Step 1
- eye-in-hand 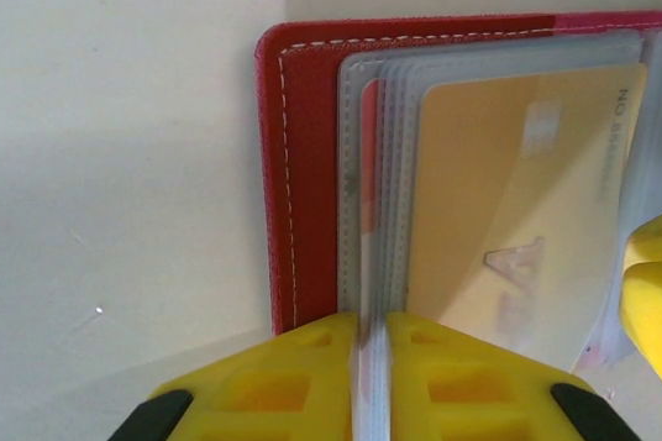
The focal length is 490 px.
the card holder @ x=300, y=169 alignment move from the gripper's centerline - left by 1.1 centimetres; up by 3.7 centimetres
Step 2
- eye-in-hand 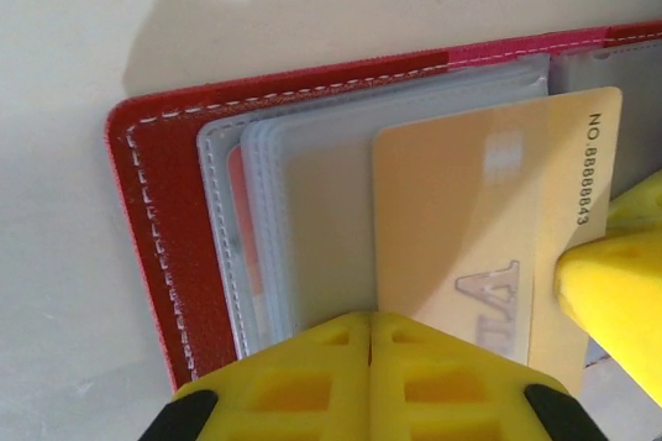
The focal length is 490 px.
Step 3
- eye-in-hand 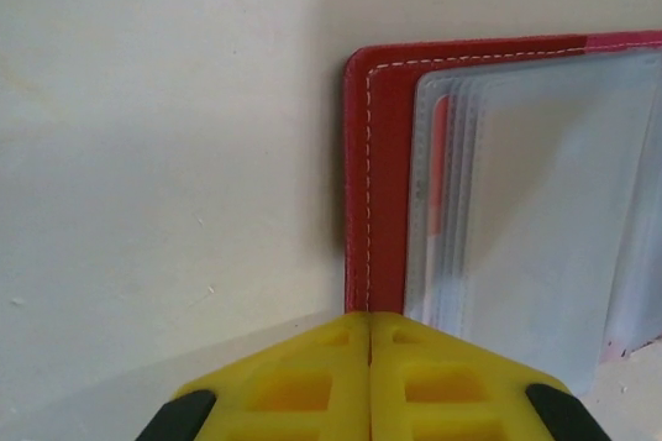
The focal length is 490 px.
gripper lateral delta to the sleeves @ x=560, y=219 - right by 4.1 centimetres
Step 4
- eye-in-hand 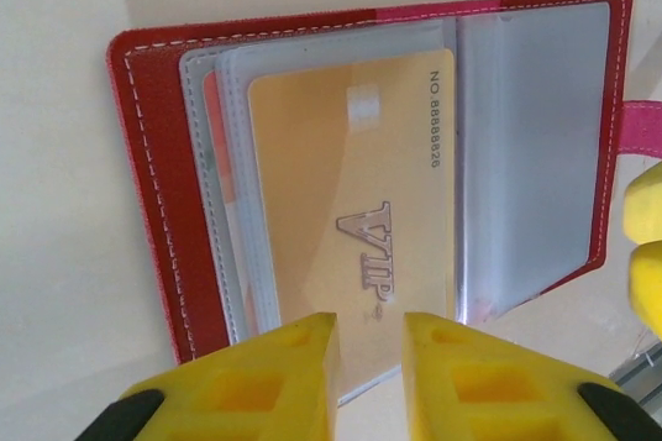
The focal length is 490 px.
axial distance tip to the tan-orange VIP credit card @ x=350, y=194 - 2.6 centimetres
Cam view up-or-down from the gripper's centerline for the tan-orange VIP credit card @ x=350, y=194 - up
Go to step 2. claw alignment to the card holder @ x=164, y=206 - left by 3.1 centimetres; up by 3.4 centimetres
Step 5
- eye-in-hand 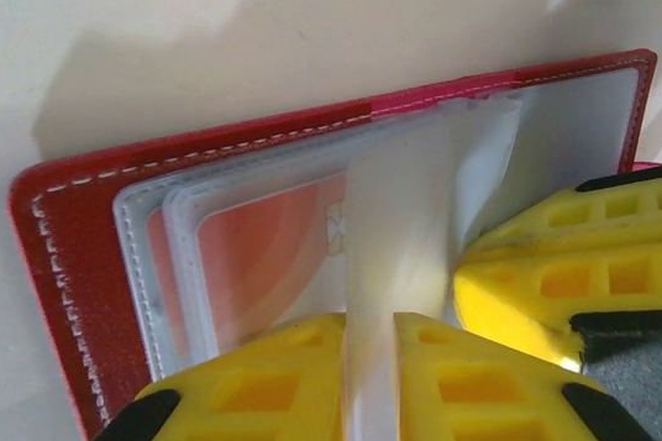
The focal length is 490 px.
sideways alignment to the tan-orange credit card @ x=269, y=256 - left by 1.7 centimetres
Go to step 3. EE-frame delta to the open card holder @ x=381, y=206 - right by 0.2 centimetres; up by 2.7 centimetres; forward by 0.4 centimetres
